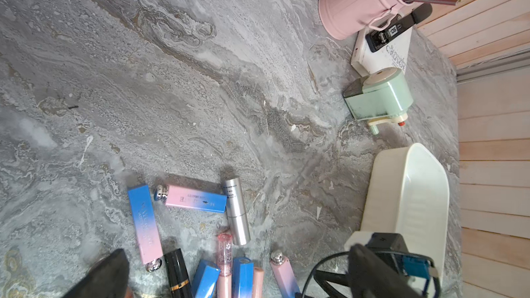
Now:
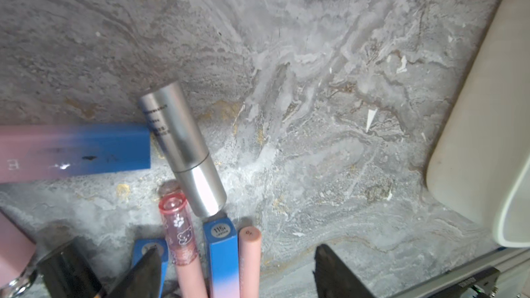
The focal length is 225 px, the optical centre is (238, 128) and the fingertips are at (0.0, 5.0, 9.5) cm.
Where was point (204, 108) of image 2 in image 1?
[243, 191]
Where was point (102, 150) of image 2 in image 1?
[210, 199]
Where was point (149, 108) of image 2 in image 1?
[228, 185]
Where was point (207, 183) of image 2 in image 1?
[243, 227]
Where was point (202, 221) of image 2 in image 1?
[237, 249]
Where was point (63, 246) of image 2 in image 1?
[174, 250]
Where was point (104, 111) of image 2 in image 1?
[205, 185]
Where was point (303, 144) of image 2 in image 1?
[285, 219]
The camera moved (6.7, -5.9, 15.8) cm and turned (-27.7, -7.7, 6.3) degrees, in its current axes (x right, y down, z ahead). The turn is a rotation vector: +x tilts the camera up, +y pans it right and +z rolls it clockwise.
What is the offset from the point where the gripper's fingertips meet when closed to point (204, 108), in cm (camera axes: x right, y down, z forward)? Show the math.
Same point in image 1: (243, 191)
Lens distortion: small
Corrected for the turn = (243, 191) rotated by (27.7, 7.7, -6.3) degrees = (275, 77)
Parallax in x = 275 - 204 = 71 px
Pixels from centre = 275 - 238 = 37 px
Depth = (focal length * move right - pixels from centre * move ahead) / parallax = (225 * 6.7 - 37 * 15.8) / 71 = (1507.5 - 584.6) / 71 = 922.9 / 71 = 13.0 cm
Right of the camera = (x - centre x) * depth / focal length = (204 - 238) * 13.0 / 225 = -2.0 cm
Down from the camera = (y - centre y) * depth / focal length = (108 - 128) * 13.0 / 225 = -1.2 cm
Offset = (right, down, depth) - fingertips = (-2.0, -1.2, 13.0) - (0.0, 5.0, 9.5) = (-2.0, -6.2, 3.5) cm
If I closed now, would that point be between the fingertips? no
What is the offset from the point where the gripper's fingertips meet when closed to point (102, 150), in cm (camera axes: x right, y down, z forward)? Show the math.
Same point in image 1: (210, 199)
Lens distortion: small
Corrected for the turn = (210, 199) rotated by (27.7, 7.7, -6.3) degrees = (243, 88)
Parallax in x = 243 - 102 = 141 px
Pixels from centre = 243 - 238 = 5 px
Depth = (focal length * move right - pixels from centre * move ahead) / parallax = (225 * 6.7 - 5 * 15.8) / 141 = (1507.5 - 79) / 141 = 1428.5 / 141 = 10.1 cm
Right of the camera = (x - centre x) * depth / focal length = (102 - 238) * 10.1 / 225 = -6.1 cm
Down from the camera = (y - centre y) * depth / focal length = (150 - 128) * 10.1 / 225 = 1.0 cm
Offset = (right, down, depth) - fingertips = (-6.1, 1.0, 10.1) - (0.0, 5.0, 9.5) = (-6.1, -4.0, 0.6) cm
If I closed now, would that point be between the fingertips? no
